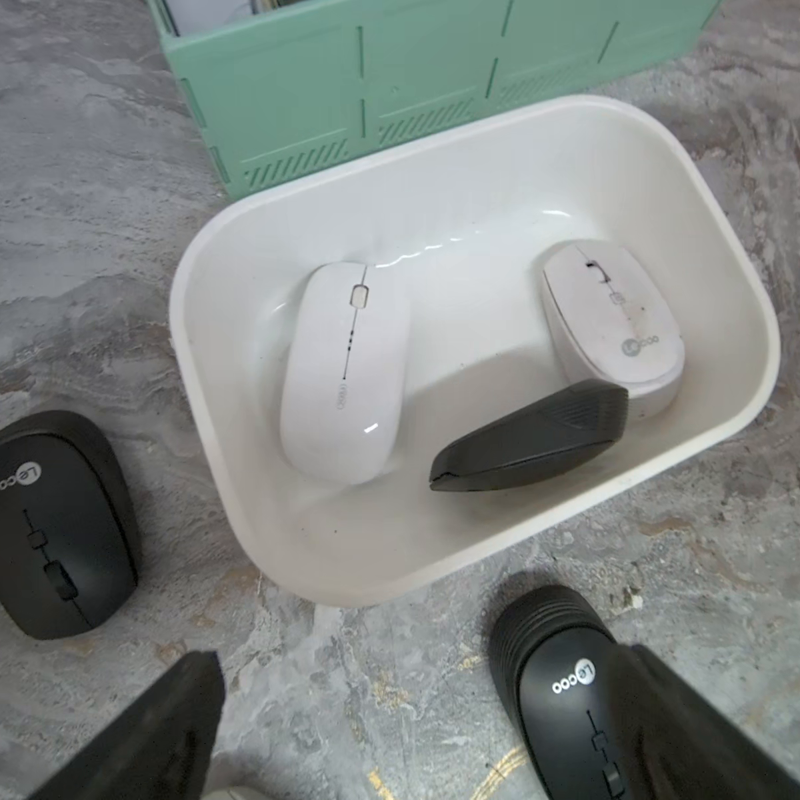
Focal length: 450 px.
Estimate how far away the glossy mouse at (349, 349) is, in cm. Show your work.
True size: about 10.6 cm
Edges: (328, 480), (363, 263)
Apparent size = sqrt((363 - 328)^2 + (480 - 263)^2) = 220 px
Distance from the camera = focal length * true size / apparent size = 450 * 10.6 / 220 = 21.7 cm
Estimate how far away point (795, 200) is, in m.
0.29
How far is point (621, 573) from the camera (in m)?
0.23
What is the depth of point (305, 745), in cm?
20.7
